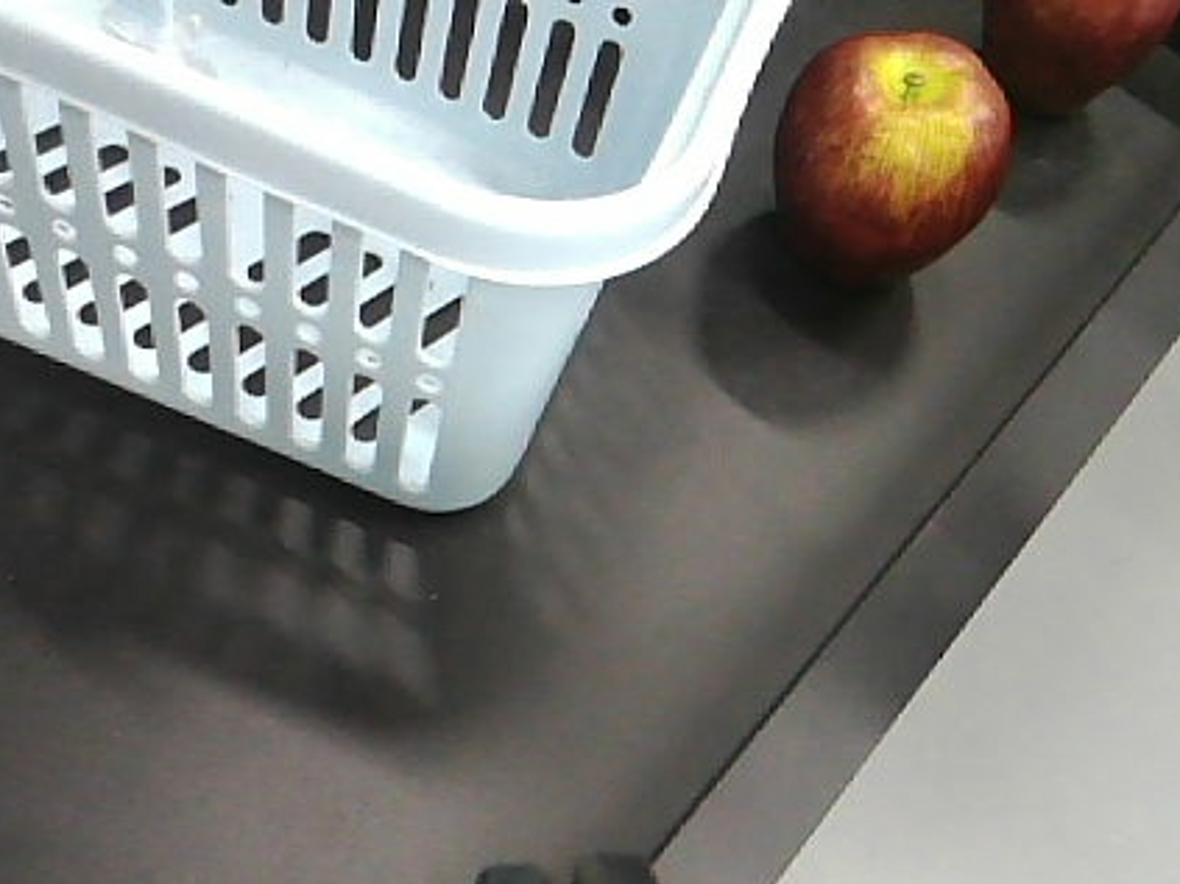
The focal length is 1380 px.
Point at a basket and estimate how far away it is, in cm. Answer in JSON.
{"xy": [414, 182], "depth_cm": 27.3}
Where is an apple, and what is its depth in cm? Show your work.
Pixel: (896, 118)
Edges: (774, 158), (1008, 158)
Size in pixels = 1008 - 774 = 234 px
Physical size ≈ 7.5 cm
Distance = focal length * physical size / size in pixels = 1380 * 7.5 / 234 = 44.2 cm
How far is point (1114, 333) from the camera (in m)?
0.420
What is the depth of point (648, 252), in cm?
29.3
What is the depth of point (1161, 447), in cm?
145.9
